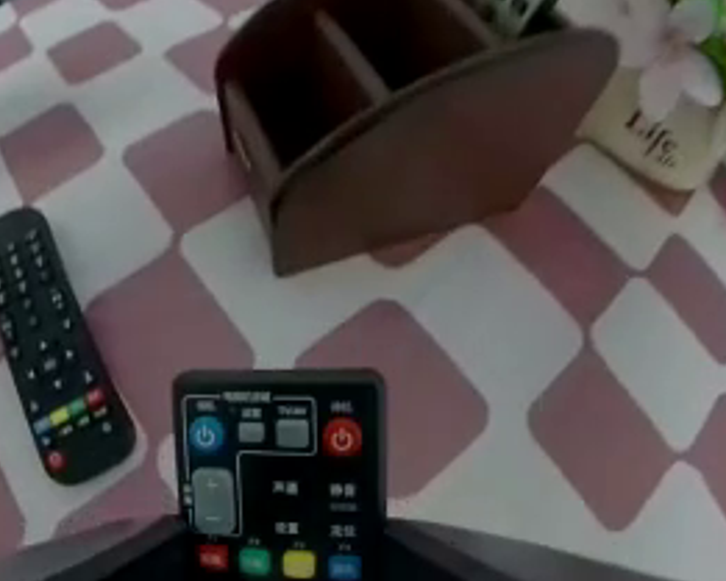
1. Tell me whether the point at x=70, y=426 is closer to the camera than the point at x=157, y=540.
Nope
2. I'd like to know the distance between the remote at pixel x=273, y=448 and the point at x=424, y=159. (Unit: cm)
13.4
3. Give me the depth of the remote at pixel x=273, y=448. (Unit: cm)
8.9
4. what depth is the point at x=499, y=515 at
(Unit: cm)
18.4
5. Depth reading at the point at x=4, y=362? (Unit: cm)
16.9
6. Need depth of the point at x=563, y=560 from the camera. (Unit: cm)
7.0
